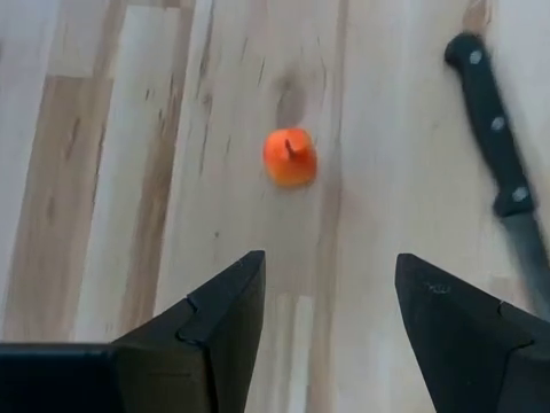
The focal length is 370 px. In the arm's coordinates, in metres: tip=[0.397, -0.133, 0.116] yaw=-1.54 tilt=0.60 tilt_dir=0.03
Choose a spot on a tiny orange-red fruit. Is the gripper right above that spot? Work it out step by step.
Tiny orange-red fruit: at (290, 157)
Spot straight below the gripper: (314, 287)
Error right in the image ≈ -0.013 m
Error up in the image ≈ 0.062 m
Image right, in the arm's axes = (cos(yaw), sin(yaw)) = (cos(-1.54), sin(-1.54)) = (0.031, -1.000)
Image up, in the arm's axes = (-sin(yaw), cos(yaw)) = (1.000, 0.031)
Move = error right * image right + error up * image up = -0.013 * (0.031, -1.000) + 0.062 * (1.000, 0.031) = (0.062, 0.015) m
Target = tip + move = (0.397, -0.133) + (0.062, 0.015) = (0.459, -0.118) m
Length of the move = sqrt(0.062^2 + 0.015^2) = 0.064 m
Lined up (within 0.02 m)? 0.064 >= 0.02, so no
